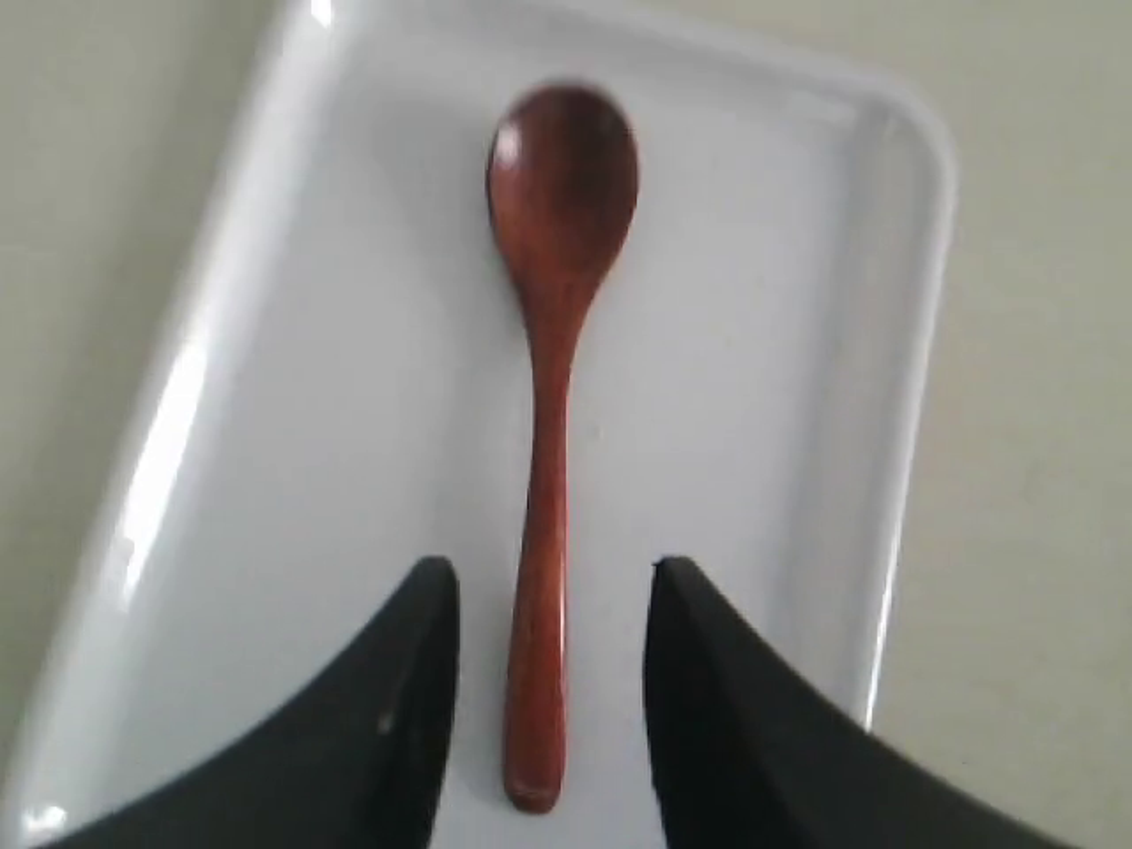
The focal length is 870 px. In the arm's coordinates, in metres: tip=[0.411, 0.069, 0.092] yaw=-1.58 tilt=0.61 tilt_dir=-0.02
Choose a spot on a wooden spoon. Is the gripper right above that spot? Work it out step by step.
Wooden spoon: pixel (563, 151)
Where the gripper would land: (547, 614)
Offset right in the picture ≈ 0.002 m
Offset up in the picture ≈ 0.122 m
Picture right, in the arm's axes = (cos(yaw), sin(yaw)) = (cos(-1.58), sin(-1.58)) = (-0.009, -1.000)
Picture up, in the arm's axes = (-sin(yaw), cos(yaw)) = (1.000, -0.009)
Move = offset right × picture right + offset up × picture up = 0.002 × (-0.009, -1.000) + 0.122 × (1.000, -0.009) = (0.122, -0.003) m
New position = tip + move = (0.411, 0.069) + (0.122, -0.003) = (0.533, 0.066) m
Distance to move = √(0.122² + (-0.003)²) = 0.122 m
Lined up (within 0.02 m)? 0.122 ≥ 0.02, so no
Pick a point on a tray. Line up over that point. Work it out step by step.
Tray: pixel (328, 434)
Where the gripper would land: (547, 614)
Offset right in the picture ≈ -0.059 m
Offset up in the picture ≈ 0.046 m
Picture right, in the arm's axes = (cos(yaw), sin(yaw)) = (cos(-1.58), sin(-1.58)) = (-0.009, -1.000)
Picture up, in the arm's axes = (-sin(yaw), cos(yaw)) = (1.000, -0.009)
Move = offset right × picture right + offset up × picture up = -0.059 × (-0.009, -1.000) + 0.046 × (1.000, -0.009) = (0.047, 0.059) m
New position = tip + move = (0.411, 0.069) + (0.047, 0.059) = (0.458, 0.128) m
Distance to move = √(0.047² + 0.059²) = 0.075 m
Lined up already (within 0.02 m)? 0.075 ≥ 0.02, so no
